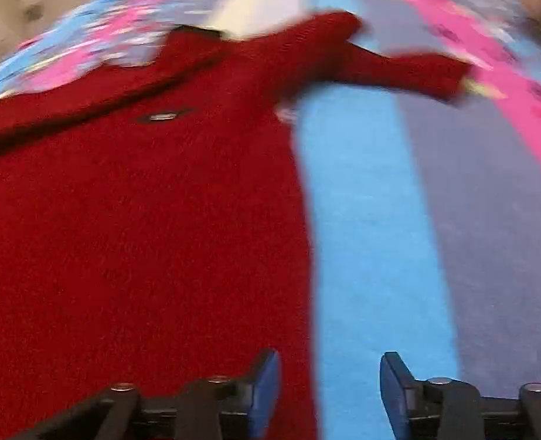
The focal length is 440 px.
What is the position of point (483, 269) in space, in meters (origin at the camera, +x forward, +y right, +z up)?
(0.262, 0.139, -0.031)

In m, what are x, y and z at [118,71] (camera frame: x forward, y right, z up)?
(0.592, -0.227, 0.218)

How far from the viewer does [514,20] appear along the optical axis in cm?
73.8

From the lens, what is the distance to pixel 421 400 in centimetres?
8.6

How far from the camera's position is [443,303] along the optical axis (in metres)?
0.246

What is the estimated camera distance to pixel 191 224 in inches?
12.58

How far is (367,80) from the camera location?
488 mm

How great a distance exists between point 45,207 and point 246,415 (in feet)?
1.157

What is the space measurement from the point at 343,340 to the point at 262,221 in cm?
11.0

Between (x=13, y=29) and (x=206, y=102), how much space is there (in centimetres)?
207.9

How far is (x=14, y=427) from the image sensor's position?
211mm

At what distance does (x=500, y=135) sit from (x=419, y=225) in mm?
179

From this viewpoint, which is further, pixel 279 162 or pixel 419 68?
pixel 419 68

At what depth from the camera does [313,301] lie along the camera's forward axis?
0.858 ft

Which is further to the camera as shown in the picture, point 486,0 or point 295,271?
point 486,0

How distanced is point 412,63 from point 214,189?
291 mm

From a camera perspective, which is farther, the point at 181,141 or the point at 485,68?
the point at 485,68

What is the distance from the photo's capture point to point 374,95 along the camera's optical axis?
47.2 centimetres

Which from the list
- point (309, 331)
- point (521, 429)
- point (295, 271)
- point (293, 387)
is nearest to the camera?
point (521, 429)

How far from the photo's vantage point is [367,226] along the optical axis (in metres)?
0.307

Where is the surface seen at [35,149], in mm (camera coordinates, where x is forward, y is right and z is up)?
(462, -279, 87)

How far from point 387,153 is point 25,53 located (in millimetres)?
999

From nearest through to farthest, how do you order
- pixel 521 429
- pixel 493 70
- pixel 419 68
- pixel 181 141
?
1. pixel 521 429
2. pixel 181 141
3. pixel 419 68
4. pixel 493 70
